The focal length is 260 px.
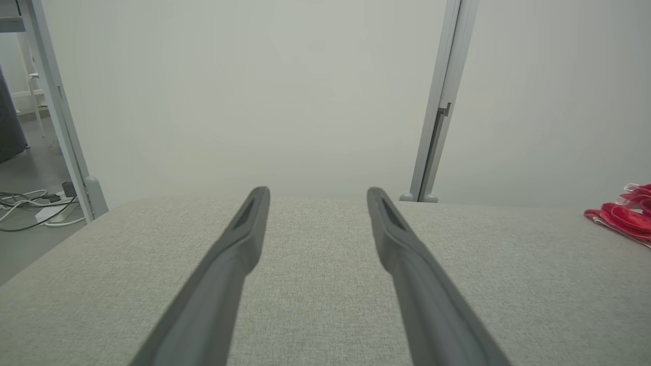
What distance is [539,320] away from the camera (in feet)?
0.771

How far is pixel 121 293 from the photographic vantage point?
255 millimetres

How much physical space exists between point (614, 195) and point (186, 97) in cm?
127.7

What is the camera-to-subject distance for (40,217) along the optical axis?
40.63 inches

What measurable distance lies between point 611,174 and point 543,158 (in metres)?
0.234

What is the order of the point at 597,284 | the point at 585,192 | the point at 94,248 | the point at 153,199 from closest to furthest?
the point at 597,284, the point at 94,248, the point at 153,199, the point at 585,192

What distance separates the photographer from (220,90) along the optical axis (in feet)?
2.159

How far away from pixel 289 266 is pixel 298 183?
485 millimetres

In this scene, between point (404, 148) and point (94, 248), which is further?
point (404, 148)

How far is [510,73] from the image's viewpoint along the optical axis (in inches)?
24.29

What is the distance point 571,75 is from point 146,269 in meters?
0.952

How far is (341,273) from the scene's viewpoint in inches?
11.22

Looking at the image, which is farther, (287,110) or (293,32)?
(287,110)

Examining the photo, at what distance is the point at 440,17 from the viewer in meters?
0.572

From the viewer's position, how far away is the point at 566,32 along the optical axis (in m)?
0.571

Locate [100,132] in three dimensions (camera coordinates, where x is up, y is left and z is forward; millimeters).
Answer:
(144, 644, 717)

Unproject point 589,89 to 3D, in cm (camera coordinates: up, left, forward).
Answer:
(24.0, -67.7, 62.3)

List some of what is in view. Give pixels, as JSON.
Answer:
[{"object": "floor", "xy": [23, 243]}]
